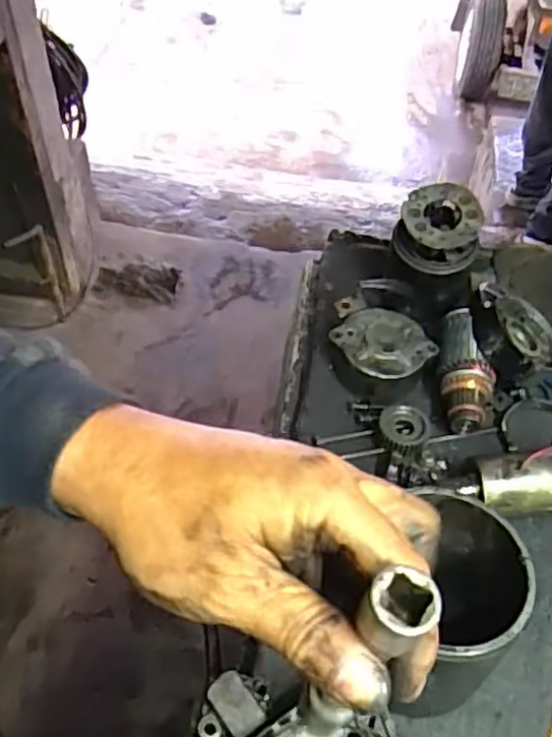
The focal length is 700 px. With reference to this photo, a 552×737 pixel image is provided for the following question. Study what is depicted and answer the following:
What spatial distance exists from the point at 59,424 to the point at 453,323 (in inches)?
17.37

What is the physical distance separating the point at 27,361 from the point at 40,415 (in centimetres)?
2.5

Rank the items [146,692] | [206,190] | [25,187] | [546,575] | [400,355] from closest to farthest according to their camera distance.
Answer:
[546,575], [400,355], [146,692], [25,187], [206,190]

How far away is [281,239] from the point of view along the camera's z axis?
2.36 metres

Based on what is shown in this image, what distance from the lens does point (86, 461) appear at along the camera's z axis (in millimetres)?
253

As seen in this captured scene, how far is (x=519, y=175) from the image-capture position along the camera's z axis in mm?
2463

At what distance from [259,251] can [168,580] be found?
5.753ft

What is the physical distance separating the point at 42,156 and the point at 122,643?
99.1 cm

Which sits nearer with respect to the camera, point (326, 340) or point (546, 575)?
point (546, 575)

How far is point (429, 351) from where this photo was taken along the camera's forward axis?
0.63 meters

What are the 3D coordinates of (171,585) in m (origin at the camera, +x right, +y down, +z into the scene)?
(-0.036, 0.074, 0.241)

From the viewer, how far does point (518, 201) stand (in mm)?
2455

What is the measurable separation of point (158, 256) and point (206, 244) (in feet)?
0.52

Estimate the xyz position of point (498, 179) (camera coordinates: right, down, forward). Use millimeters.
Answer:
(846, -718, 2652)

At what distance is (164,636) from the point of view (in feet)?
4.21

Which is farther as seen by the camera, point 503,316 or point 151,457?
point 503,316

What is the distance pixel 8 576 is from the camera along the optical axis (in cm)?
133.9

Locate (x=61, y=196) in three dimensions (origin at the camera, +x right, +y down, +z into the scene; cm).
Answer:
(-48.2, -38.7, 159.2)

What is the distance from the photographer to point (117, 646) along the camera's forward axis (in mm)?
1276

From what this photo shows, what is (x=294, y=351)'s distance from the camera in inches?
27.63

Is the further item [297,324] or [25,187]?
[25,187]

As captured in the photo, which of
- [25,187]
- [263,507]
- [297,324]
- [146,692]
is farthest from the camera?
[25,187]

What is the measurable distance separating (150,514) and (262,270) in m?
1.69
